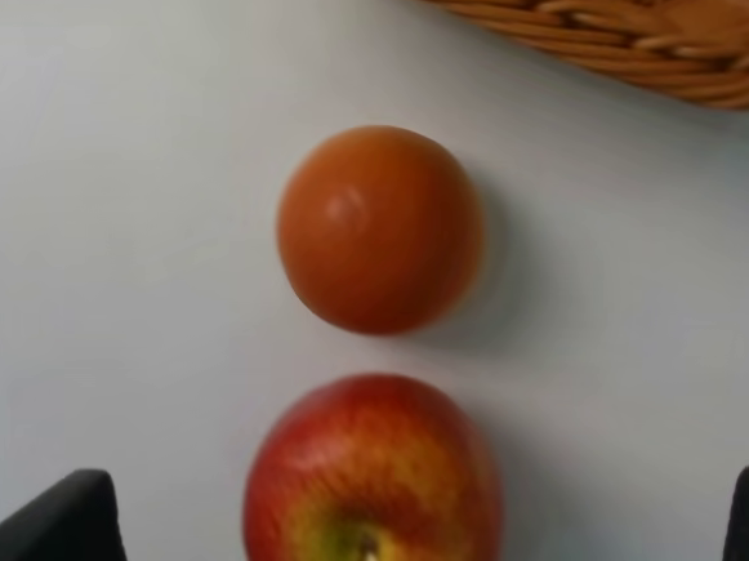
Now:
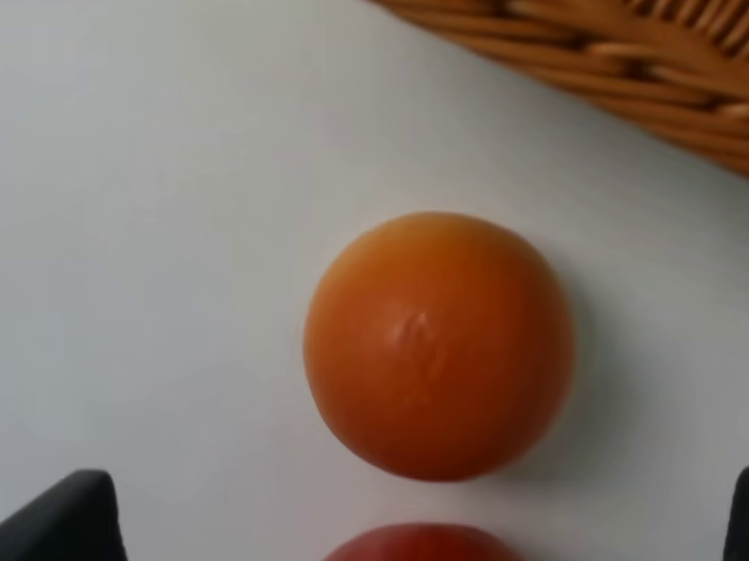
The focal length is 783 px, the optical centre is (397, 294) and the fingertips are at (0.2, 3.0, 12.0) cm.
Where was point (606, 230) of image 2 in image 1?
[519, 145]
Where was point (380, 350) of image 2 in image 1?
[328, 228]
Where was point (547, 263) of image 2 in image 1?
[464, 168]
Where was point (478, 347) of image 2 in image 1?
[399, 221]
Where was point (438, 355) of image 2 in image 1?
[369, 228]
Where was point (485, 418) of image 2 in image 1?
[406, 274]
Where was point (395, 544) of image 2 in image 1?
[341, 385]
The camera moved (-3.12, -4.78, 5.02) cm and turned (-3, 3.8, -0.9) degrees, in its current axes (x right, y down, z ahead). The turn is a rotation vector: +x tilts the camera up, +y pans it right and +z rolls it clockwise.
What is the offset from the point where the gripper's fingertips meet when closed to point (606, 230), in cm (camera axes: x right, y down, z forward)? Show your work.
In image 1: (519, 145)
Lens distortion: small
Without the rotation = (519, 145) rotated by (3, -3.8, 0.9) degrees = (470, 105)
Shift in x = 470 - 606 = -136 px
Pixels from centre = 470 - 397 = 73 px
Depth = (focal length · move right - pixels from centre · move ahead) / shift = (783 · (-3.12) - 73 · 5.02) / (-136) = (-2442.96 - 366.46) / (-136) = -2809.42 / (-136) = 20.7 cm
Right of the camera = (x - centre x) · depth / focal length = (606 - 397) · 20.7 / 783 = 5.5 cm
Down from the camera = (y - centre y) · depth / focal length = (230 - 294) · 20.7 / 783 = -1.7 cm
From the fingertips = (right, down, depth) - fingertips = (5.5, -1.7, 20.7) - (0.2, 3.0, 12.0) = (5.3, -4.7, 8.7) cm
Would closing now pinch that exact spot? no
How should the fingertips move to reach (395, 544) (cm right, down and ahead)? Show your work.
In image 1: (341, 385)
Lens distortion: small
Without the rotation = (341, 385) rotated by (3, -3.8, 0.9) degrees = (288, 343)
Shift in y = 343 - 544 = -201 px
Pixels from centre = 343 - 294 = 49 px
Depth = (focal length · move down - pixels from centre · move ahead) / shift = (783 · (-4.78) - 49 · 5.02) / (-201) = (-3742.74 - 245.98) / (-201) = -3988.72 / (-201) = 19.8 cm
Right of the camera = (x - centre x) · depth / focal length = (395 - 397) · 19.8 / 783 = -0.1 cm
Down from the camera = (y - centre y) · depth / focal length = (544 - 294) · 19.8 / 783 = 6.3 cm
From the fingertips = (right, down, depth) - fingertips = (-0.1, 6.3, 19.8) - (0.2, 3.0, 12.0) = (-0.3, 3.3, 7.8) cm
Would closing now pinch that exact spot? no
